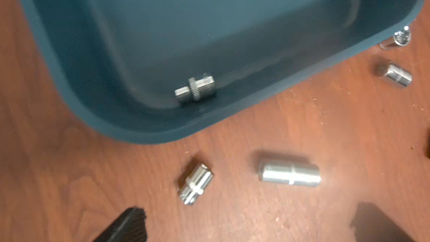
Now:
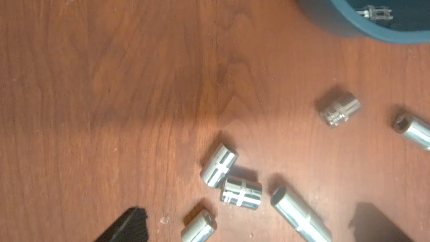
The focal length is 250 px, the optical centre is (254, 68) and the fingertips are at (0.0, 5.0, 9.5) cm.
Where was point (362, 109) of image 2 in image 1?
[224, 169]
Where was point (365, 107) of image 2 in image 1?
[225, 166]
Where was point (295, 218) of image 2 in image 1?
out of view
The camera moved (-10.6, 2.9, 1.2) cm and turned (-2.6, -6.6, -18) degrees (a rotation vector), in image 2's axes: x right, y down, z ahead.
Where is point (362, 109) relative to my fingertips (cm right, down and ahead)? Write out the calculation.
In image 1: (224, 169)
Lens distortion: small
Corrected for the turn = (224, 169) rotated by (2.6, 6.6, 18) degrees = (226, 146)
Shift in x = 226 − 362 = -136 px
Pixels from centre = 226 − 254 = -28 px
Depth = (focal length × move right − pixels from centre × move ahead) ÷ shift = (250 × (-10.6) − (-28) × 1.2) ÷ (-136) = (-2650 − (-33.6)) ÷ (-136) = -2616.4 ÷ (-136) = 19.2 cm
Right of the camera ≈ 8.4 cm
Down from the camera ≈ 2.9 cm
Offset = (right, down, depth) − fingertips = (8.4, 2.9, 19.2) − (0.0, 5.0, 9.5) = (8.4, -2.1, 9.7) cm
Between the fingers? no
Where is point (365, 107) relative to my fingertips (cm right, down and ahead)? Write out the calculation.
In image 1: (225, 166)
Lens distortion: small
Corrected for the turn = (225, 166) rotated by (2.6, 6.6, 18) degrees = (227, 143)
Shift in x = 227 − 365 = -138 px
Pixels from centre = 227 − 254 = -27 px
Depth = (focal length × move right − pixels from centre × move ahead) ÷ shift = (250 × (-10.6) − (-27) × 1.2) ÷ (-138) = (-2650 − (-32.4)) ÷ (-138) = -2617.6 ÷ (-138) = 19.0 cm
Right of the camera ≈ 8.5 cm
Down from the camera ≈ 2.7 cm
Offset = (right, down, depth) − fingertips = (8.5, 2.7, 19.0) − (0.0, 5.0, 9.5) = (8.5, -2.3, 9.5) cm
Between the fingers? no
